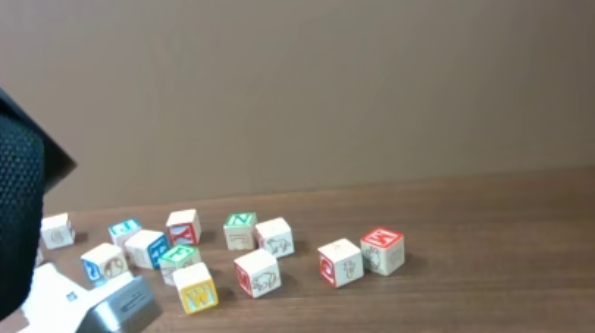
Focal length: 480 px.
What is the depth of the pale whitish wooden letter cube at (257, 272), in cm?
44.7
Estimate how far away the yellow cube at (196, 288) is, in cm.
42.5
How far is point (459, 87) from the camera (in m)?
0.573
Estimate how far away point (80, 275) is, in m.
0.508
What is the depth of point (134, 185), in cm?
65.3
